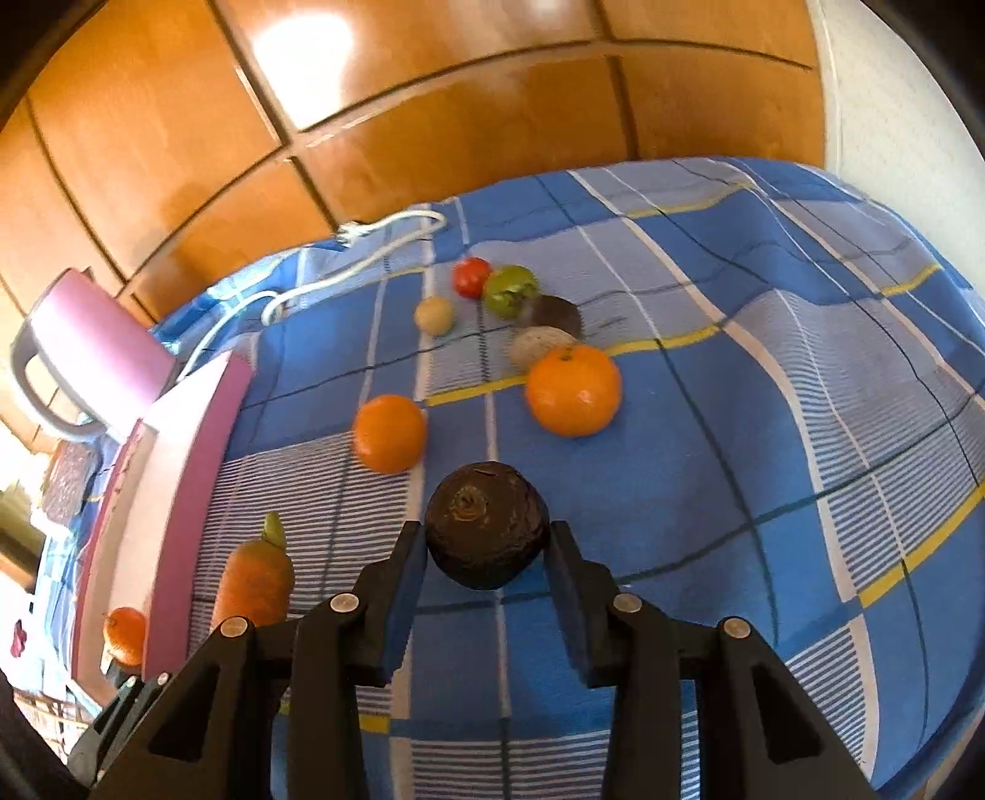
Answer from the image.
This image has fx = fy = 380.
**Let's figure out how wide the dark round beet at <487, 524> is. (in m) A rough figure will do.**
0.04 metres.

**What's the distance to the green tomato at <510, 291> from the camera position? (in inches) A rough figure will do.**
8 inches.

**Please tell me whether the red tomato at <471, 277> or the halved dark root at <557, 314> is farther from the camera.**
The red tomato.

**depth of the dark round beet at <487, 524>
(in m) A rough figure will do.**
0.11 metres.

